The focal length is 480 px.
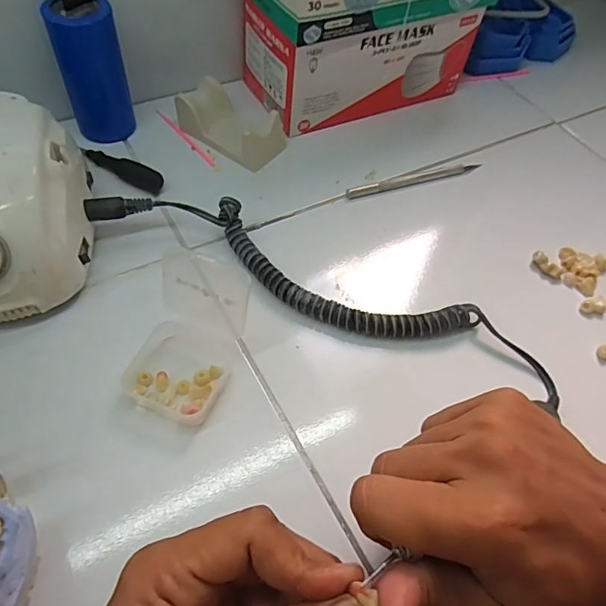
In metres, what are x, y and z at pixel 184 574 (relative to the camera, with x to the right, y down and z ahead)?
(-0.046, 0.105, 0.180)

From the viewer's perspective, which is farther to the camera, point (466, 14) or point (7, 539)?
point (466, 14)

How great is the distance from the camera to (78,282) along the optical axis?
0.32 metres

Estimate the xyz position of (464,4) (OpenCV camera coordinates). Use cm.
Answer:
(13.9, -25.6, 42.5)

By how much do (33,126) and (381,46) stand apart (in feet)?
0.93

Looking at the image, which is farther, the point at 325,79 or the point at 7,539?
the point at 325,79

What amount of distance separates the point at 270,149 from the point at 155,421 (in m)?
0.25

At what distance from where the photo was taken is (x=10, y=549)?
210mm

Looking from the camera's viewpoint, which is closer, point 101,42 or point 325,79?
point 101,42

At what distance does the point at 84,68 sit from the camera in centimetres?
37.9

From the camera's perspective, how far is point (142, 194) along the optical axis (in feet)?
1.30

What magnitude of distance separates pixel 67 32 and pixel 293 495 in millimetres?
361

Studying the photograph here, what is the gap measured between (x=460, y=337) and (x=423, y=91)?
0.27 m

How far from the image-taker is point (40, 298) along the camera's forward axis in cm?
30.4

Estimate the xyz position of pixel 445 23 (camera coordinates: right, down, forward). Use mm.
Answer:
(125, -244, 433)

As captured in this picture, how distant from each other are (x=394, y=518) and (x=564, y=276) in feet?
0.90

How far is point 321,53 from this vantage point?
39.6cm

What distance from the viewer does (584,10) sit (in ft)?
2.21

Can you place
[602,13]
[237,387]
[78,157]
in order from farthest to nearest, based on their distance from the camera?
1. [602,13]
2. [78,157]
3. [237,387]

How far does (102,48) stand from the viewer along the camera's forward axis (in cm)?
37.6

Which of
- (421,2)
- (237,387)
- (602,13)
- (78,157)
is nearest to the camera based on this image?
(237,387)

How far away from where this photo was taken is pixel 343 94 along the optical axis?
0.44 meters

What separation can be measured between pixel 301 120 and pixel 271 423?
0.28 m
